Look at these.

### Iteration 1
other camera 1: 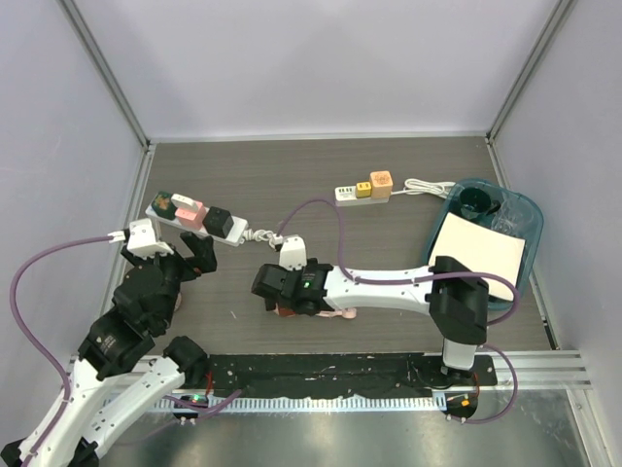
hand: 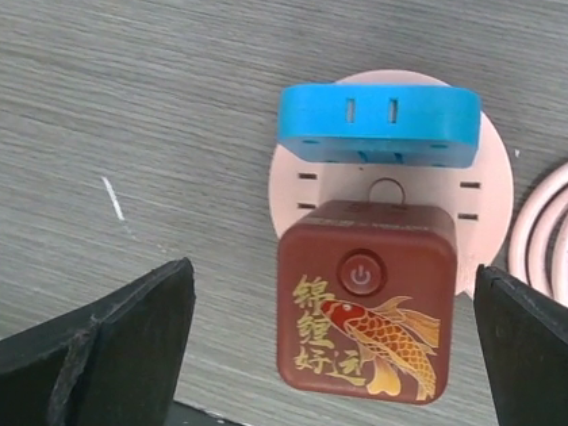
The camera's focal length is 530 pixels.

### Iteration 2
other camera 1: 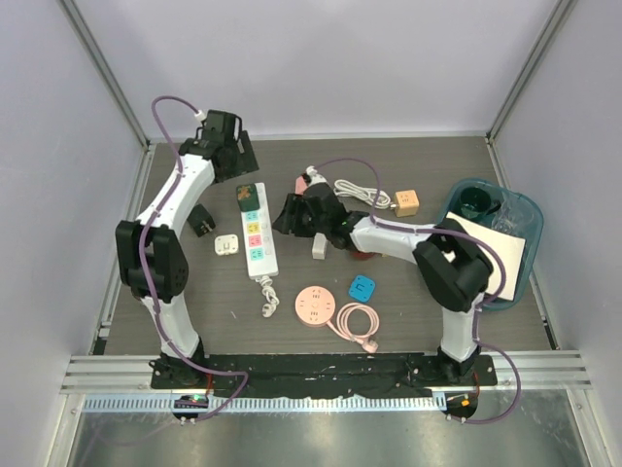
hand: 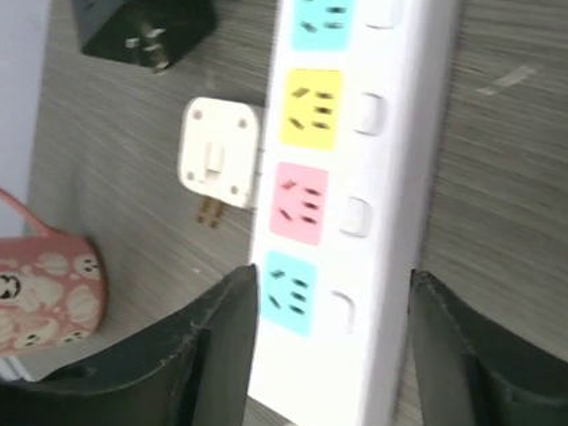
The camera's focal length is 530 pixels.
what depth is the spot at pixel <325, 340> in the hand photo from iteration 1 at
16.6 centimetres

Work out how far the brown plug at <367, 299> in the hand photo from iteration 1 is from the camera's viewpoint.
16.0 centimetres

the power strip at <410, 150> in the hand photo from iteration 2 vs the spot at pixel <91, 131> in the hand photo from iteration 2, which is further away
the spot at pixel <91, 131> in the hand photo from iteration 2

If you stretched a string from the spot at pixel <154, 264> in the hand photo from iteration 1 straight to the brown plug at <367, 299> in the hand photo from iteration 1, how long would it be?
15.4 centimetres

